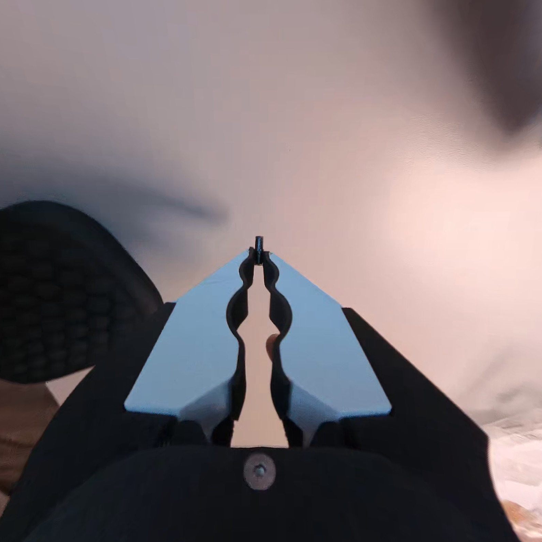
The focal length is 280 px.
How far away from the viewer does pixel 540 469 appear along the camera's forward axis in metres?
0.237

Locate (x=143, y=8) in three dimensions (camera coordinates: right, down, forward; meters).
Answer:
(-0.056, -0.113, 0.122)

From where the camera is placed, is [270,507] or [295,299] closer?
[270,507]

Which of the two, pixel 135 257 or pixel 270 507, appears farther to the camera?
pixel 135 257

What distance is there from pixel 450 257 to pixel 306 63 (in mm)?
148

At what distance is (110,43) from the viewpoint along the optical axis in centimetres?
12.7

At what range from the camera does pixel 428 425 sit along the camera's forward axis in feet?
0.200

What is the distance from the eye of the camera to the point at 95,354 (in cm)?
20.8

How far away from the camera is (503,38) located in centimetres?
13.0

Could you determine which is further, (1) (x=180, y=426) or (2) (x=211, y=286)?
(2) (x=211, y=286)

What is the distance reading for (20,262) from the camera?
164mm

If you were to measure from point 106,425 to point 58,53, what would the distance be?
0.539ft

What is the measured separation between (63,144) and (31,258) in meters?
0.071

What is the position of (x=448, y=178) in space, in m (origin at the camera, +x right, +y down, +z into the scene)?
(0.100, -0.052, 0.162)

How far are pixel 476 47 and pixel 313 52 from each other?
73mm

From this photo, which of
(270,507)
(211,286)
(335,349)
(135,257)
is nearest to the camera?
(270,507)

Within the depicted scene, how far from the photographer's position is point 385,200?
0.169m

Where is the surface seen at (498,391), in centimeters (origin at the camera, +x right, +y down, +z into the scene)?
(21.9, 11.8, 27.1)

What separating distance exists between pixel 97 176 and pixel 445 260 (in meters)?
0.225

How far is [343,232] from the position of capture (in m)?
0.180

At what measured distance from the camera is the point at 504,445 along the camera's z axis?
0.249 metres

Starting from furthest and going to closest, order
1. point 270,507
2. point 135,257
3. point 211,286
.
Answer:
1. point 135,257
2. point 211,286
3. point 270,507

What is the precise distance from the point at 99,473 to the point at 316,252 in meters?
0.159
